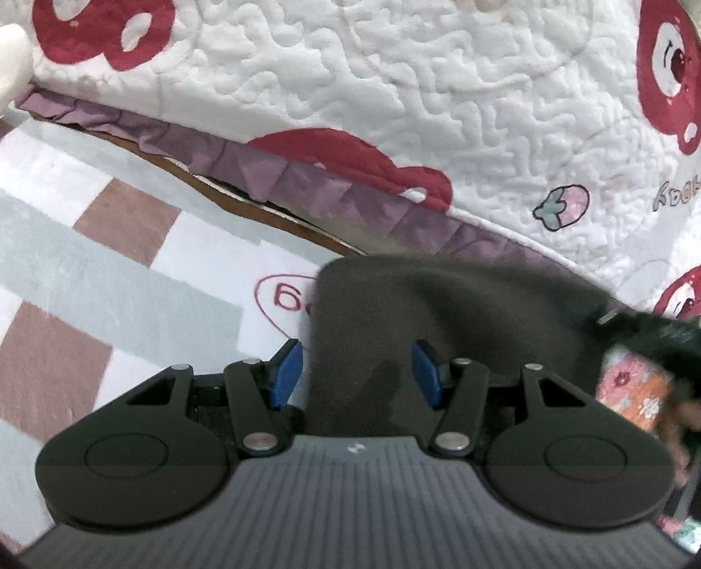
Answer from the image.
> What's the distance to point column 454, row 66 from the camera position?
21.3 centimeters.
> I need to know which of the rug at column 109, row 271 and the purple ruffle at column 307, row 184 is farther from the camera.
The purple ruffle.
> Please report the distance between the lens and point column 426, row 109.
23.7 centimeters.
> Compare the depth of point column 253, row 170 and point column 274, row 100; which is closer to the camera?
Point column 274, row 100.
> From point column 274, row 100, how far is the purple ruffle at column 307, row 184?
8.2 centimeters.
